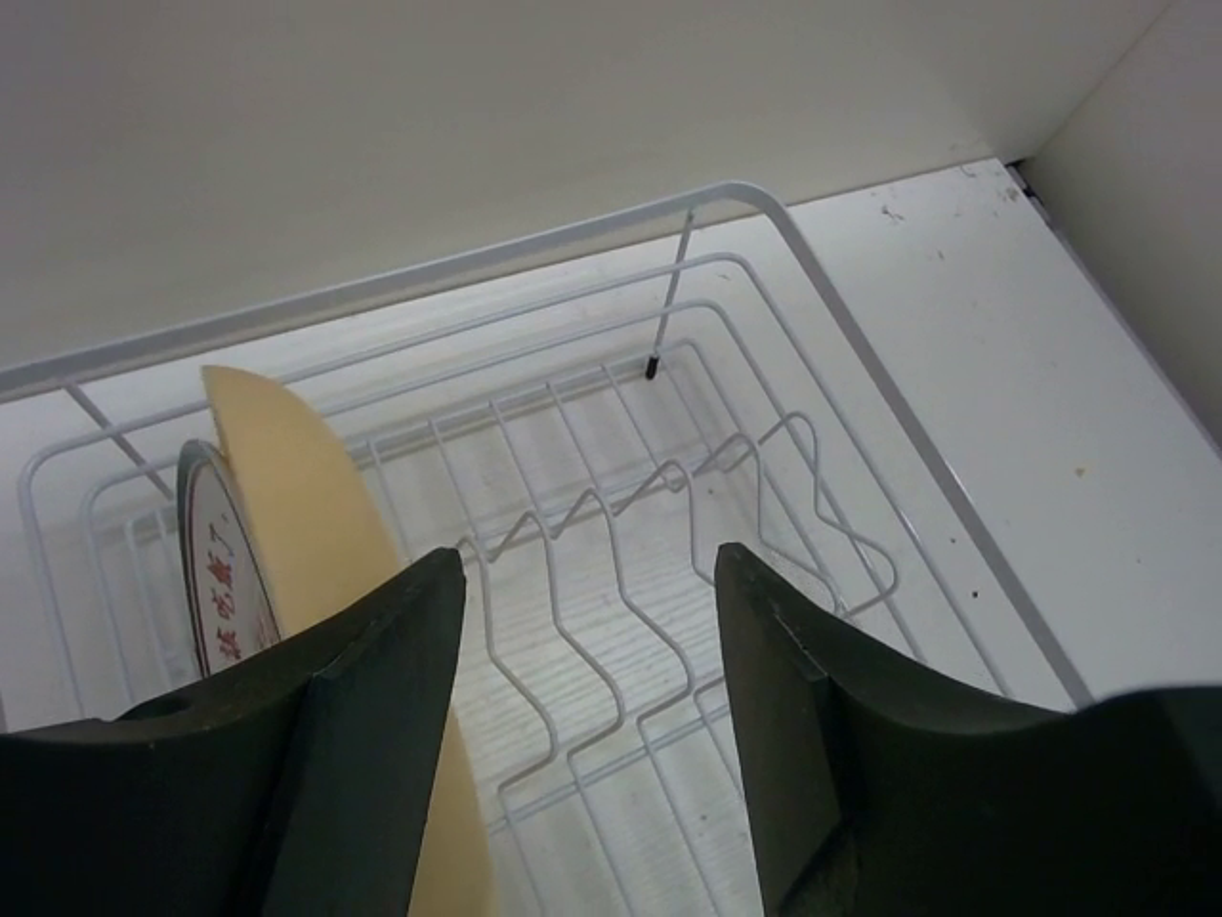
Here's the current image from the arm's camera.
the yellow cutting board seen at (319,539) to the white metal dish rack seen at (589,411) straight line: 26.1 centimeters.
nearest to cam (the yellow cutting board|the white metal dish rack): The yellow cutting board.
